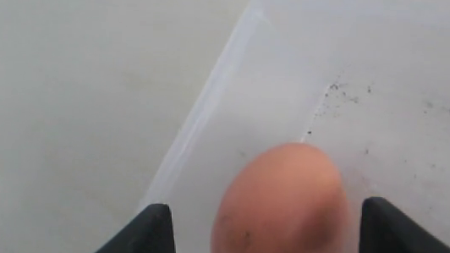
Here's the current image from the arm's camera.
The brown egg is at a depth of 4.9 inches.
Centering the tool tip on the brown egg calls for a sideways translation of 0.2 inches to the right.
